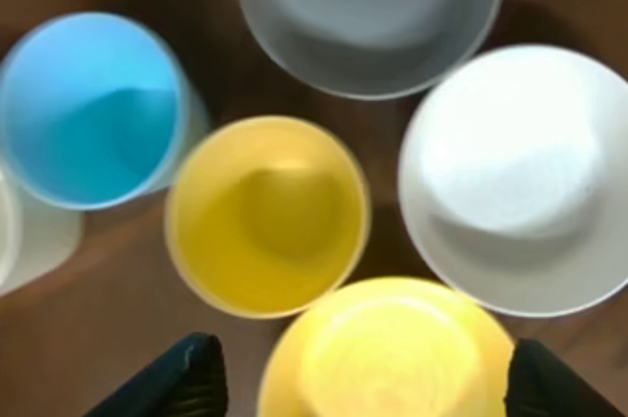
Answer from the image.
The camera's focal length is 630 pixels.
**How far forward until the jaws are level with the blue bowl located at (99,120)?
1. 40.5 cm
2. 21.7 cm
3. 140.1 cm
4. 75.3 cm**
2.

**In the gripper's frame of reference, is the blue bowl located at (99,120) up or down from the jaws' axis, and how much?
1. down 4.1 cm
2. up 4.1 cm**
1.

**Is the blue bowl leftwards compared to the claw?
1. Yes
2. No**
1.

